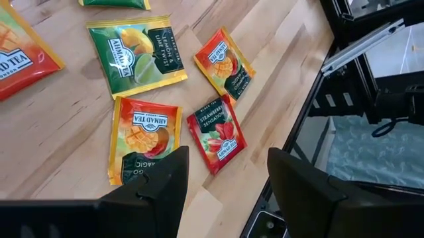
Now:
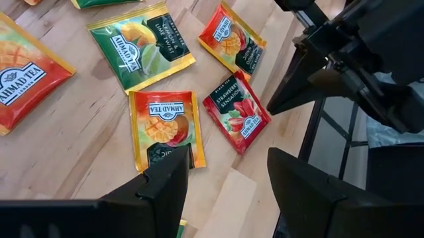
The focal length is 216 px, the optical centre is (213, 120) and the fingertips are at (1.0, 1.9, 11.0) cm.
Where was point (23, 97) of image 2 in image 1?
[1, 83]
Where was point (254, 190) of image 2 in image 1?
[219, 211]
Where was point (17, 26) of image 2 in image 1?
[11, 8]
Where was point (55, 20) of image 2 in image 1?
[54, 10]
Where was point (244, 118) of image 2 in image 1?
[222, 140]
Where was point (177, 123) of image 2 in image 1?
[158, 135]
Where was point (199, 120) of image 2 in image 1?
[180, 135]
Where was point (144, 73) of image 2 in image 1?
[135, 80]
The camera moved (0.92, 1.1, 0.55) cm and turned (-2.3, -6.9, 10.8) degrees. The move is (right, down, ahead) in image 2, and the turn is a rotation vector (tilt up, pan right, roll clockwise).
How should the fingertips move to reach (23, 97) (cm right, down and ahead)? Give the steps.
Same point in image 1: (1, 83)
Lens distortion: small
With the camera's turn undone = (1, 83) rotated by (2.3, 6.9, -10.8) degrees = (43, 113)
Shift in x = 43 − 23 = 20 px
Pixels from centre = 43 − 213 = -170 px
Depth = (focal length × move right − pixels from centre × move ahead) ÷ shift = (216 × 0.92 − (-170) × 0.55) ÷ 20 = (198.72 − (-93.5)) ÷ 20 = 292.22 ÷ 20 = 14.6 cm
Right of the camera ≈ -13.1 cm
Down from the camera ≈ -1.6 cm
Offset = (right, down, depth) − fingertips = (-13.1, -1.6, 14.6) − (1.0, 1.9, 11.0) = (-14.1, -3.5, 3.6) cm
Between the fingers? no
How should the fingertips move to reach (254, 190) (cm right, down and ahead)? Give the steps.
Same point in image 1: (219, 211)
Lens distortion: small
With the camera's turn undone = (219, 211) rotated by (2.3, 6.9, -10.8) degrees = (261, 197)
Shift in x = 261 − 254 = 7 px, too small to triangulate
Depth ≈ 25.1 cm
Right of the camera = (x − centre x) × depth ÷ focal length = (254 − 213) × 25.1 ÷ 216 = 4.8 cm
Down from the camera = (y − centre y) × depth ÷ focal length = (190 − 120) × 25.1 ÷ 216 = 8.1 cm
Offset = (right, down, depth) − fingertips = (4.8, 8.1, 25.1) − (1.0, 1.9, 11.0) = (3.8, 6.2, 14.1) cm
Between the fingers? no
